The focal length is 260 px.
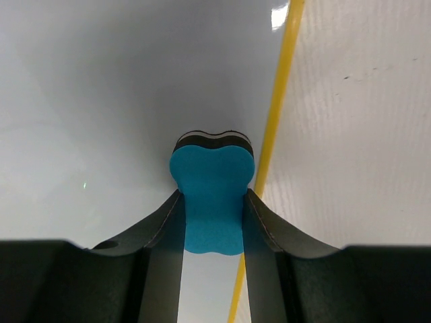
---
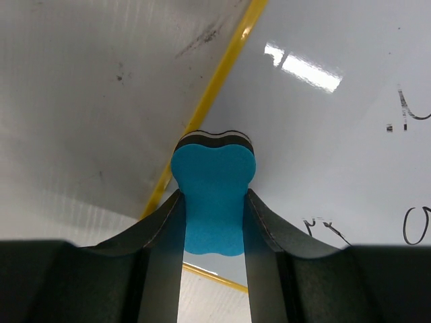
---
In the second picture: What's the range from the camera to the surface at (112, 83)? 12.6 centimeters.
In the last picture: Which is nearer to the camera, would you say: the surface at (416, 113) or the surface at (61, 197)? The surface at (416, 113).
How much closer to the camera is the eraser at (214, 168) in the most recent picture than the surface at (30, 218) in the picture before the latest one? 5.8 centimeters.
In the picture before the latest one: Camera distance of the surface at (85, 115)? 13.9 centimeters.
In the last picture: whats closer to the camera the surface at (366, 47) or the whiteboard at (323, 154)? The surface at (366, 47).
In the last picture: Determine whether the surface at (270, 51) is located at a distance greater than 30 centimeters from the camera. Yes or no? No.
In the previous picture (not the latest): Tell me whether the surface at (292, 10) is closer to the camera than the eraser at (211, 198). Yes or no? Yes.
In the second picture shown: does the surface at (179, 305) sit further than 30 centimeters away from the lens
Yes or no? No.
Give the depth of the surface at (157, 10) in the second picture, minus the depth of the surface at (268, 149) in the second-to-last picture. -3.4 centimeters.
